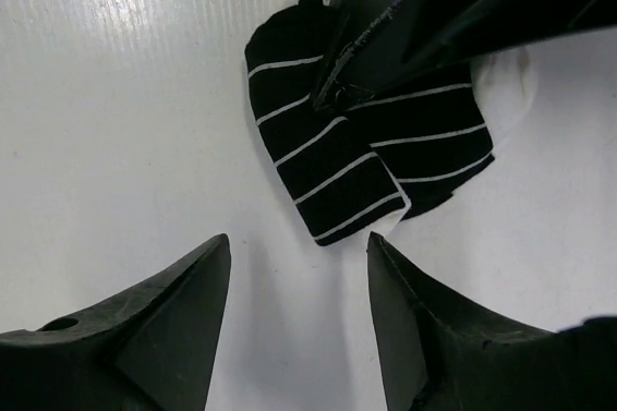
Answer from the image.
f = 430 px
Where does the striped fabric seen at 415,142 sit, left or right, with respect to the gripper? right
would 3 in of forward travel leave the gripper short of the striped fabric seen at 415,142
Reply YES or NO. NO
